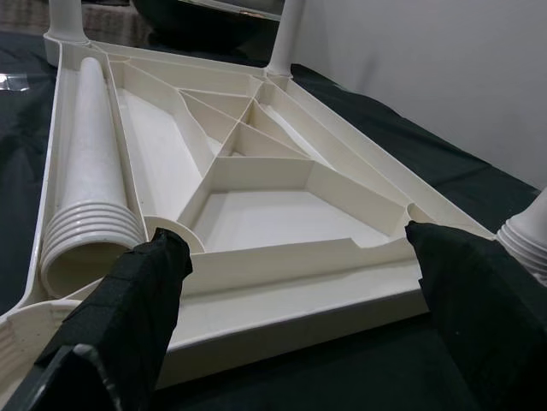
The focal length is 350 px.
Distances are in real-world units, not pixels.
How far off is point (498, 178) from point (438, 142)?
4.75 inches

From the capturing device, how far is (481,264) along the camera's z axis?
0.073 metres

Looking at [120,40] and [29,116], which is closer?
[29,116]

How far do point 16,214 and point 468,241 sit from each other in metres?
0.244

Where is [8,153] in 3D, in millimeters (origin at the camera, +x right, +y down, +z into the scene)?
(-206, -42, 266)

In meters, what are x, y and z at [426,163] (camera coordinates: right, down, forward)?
(0.236, -0.069, 0.550)

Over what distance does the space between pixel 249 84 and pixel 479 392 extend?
20.57 inches

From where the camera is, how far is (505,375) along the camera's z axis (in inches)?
2.55

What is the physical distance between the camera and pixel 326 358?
0.185m

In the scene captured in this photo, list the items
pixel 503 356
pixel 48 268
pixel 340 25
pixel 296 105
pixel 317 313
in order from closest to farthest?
1. pixel 503 356
2. pixel 48 268
3. pixel 317 313
4. pixel 296 105
5. pixel 340 25

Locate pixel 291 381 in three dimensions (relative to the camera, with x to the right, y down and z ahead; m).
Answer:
(0.007, 0.083, 0.168)

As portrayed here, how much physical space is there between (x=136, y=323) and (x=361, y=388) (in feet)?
0.490

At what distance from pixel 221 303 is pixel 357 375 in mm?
81

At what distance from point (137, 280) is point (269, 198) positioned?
0.720 feet

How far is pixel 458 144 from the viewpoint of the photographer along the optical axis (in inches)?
26.67

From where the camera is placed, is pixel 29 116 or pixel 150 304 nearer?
pixel 150 304

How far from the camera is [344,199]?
0.301m

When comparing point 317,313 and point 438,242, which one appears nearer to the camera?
point 438,242

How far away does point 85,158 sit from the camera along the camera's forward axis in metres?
0.227

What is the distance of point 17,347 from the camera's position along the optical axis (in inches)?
4.44

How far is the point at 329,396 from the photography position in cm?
17.0

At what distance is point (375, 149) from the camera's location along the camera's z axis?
363 mm

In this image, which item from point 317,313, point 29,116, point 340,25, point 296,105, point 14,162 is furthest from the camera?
point 340,25
